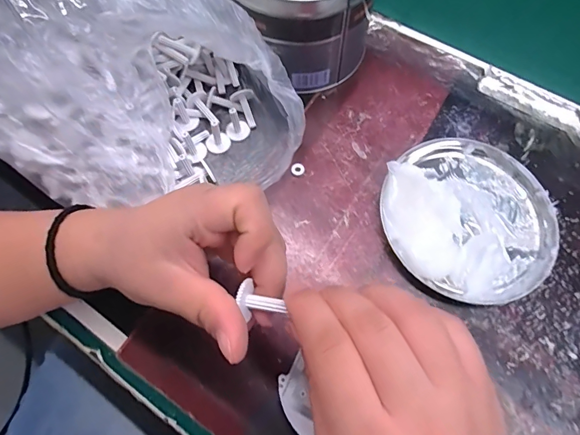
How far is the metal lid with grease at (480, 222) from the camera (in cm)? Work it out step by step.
Opposite edges: (381, 222), (558, 222)
Actual size ≈ 13.2 cm
Apparent size = 558 - 381 = 177 px
Focal length ≈ 390 px
Depth = focal length × actual size / apparent size = 390 × 13.2 / 177 = 29.1 cm
